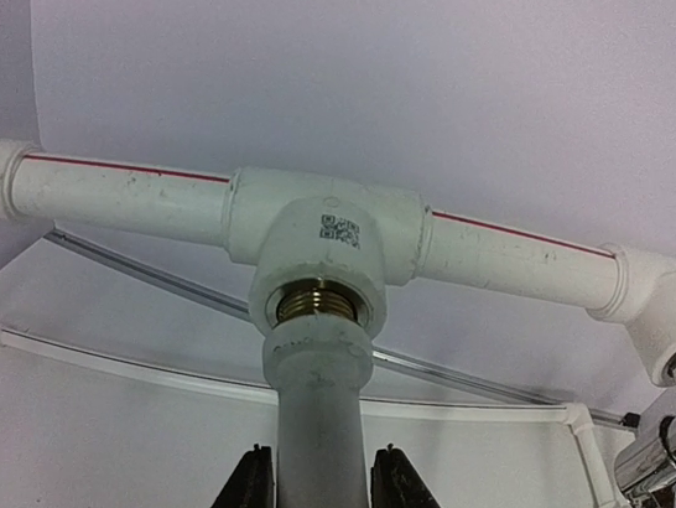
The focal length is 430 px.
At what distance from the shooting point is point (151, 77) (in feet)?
1.670

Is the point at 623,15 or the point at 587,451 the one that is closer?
the point at 623,15

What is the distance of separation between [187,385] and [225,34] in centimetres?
44.3

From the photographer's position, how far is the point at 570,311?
526mm

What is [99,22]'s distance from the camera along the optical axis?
47.9 centimetres

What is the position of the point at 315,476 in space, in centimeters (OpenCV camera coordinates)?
(-0.4, 4.4, 7.7)

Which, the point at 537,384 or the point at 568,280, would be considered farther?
the point at 537,384

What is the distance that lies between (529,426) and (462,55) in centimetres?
50.6

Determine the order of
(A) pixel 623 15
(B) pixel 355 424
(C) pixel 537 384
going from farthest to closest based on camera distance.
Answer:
1. (C) pixel 537 384
2. (A) pixel 623 15
3. (B) pixel 355 424

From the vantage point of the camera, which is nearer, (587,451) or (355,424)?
(355,424)

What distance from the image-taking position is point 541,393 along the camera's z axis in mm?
614

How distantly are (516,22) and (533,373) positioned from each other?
0.492 m

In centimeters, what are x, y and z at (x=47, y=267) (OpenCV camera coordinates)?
(-51.0, 2.3, 63.2)

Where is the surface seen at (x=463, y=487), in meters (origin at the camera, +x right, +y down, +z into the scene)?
(0.158, 0.289, 0.462)

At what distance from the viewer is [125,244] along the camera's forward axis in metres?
0.690

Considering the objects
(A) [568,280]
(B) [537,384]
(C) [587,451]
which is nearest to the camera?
(A) [568,280]

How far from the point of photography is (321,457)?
0.081 meters

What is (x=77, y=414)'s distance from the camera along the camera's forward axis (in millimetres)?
437

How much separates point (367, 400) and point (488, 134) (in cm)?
36.5

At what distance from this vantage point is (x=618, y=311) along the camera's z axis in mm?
156

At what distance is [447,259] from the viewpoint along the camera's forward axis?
0.495 feet

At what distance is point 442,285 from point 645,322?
1.341 ft

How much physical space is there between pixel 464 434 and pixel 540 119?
40.8cm
